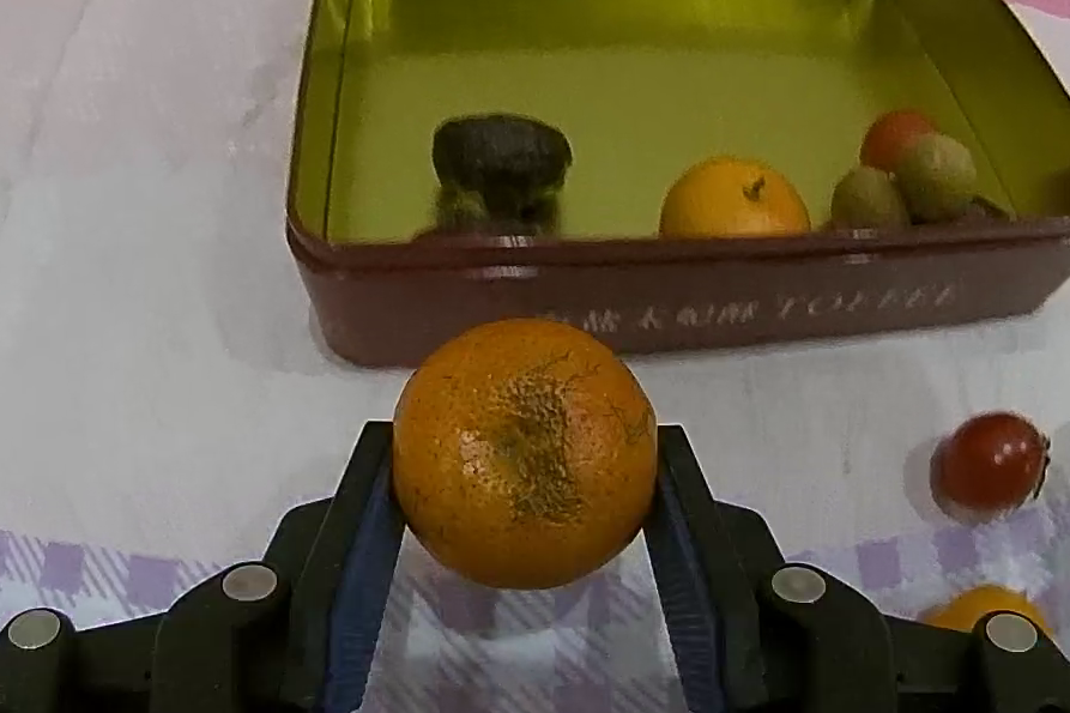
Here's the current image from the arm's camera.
Question: Suppose the red tomato at 992,464 and the orange at 526,431 were shifted, keeping their distances from the camera, so it looked straight through both. Which would be in front, the red tomato at 992,464 or the orange at 526,431? Format: JSON
Answer: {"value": "the orange"}

Question: If this photo were printed on clear film and viewed from the back, would the red tomato at 992,464 be on the right or left of the orange at 526,431? Format: JSON
Answer: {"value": "left"}

Question: From the camera's view, which side of the orange at 526,431 should I push, right or left, to slide it toward the red tomato at 992,464? Format: JSON
Answer: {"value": "left"}

Question: If the camera's view of one object were obstructed by the other after lining them up, which would be getting obstructed, the red tomato at 992,464 or the orange at 526,431? Format: JSON
Answer: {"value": "the red tomato"}

